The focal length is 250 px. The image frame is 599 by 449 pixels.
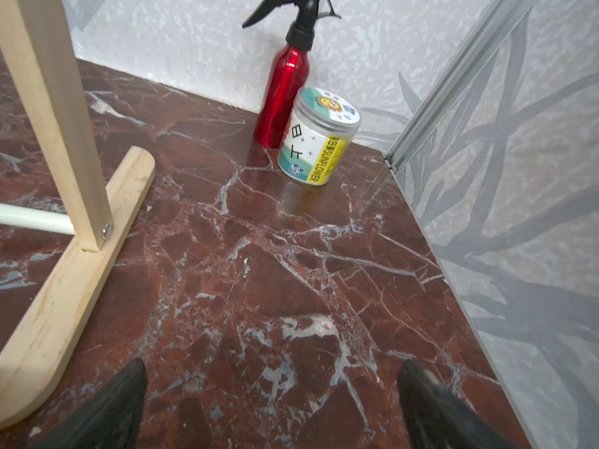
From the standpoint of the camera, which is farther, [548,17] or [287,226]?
[548,17]

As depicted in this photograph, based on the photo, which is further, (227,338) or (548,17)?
(548,17)

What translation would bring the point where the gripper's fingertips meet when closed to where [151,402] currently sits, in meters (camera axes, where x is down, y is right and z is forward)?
(0.050, -0.080, 0.049)

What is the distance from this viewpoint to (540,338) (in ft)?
1.002

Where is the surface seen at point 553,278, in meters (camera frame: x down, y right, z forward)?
(0.055, 0.272, 0.307)

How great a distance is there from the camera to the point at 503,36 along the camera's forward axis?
401 millimetres

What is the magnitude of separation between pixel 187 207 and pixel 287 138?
153mm

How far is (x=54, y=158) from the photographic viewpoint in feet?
0.384

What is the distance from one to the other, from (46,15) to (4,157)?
7.82 inches

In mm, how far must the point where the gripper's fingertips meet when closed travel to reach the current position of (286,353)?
109

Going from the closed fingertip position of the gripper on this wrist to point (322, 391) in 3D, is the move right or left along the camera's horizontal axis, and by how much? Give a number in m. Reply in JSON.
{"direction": "right", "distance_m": 0.027}

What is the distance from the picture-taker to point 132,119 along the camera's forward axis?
0.293m

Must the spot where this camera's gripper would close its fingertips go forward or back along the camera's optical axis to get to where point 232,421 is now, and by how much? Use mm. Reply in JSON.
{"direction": "forward", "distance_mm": 60}

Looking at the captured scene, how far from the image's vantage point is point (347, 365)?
210mm

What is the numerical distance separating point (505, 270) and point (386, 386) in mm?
242

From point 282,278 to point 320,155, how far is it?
153mm

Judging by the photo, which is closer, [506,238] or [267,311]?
[267,311]

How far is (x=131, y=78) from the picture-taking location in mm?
345

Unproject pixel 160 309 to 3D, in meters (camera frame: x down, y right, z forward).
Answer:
(0.059, -0.104, 0.176)

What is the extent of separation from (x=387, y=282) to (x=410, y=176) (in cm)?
30.7

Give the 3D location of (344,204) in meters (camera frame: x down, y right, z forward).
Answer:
(-0.025, 0.058, 0.348)

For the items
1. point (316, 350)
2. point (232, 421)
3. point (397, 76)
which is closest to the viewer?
point (232, 421)

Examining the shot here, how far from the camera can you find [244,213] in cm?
26.8

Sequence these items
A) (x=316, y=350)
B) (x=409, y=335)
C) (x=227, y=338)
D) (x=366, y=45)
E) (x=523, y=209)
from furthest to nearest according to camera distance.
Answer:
(x=366, y=45), (x=523, y=209), (x=409, y=335), (x=316, y=350), (x=227, y=338)

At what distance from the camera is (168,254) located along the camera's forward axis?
20.5cm

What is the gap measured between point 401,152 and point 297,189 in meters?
0.297

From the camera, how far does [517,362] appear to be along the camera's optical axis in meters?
0.319
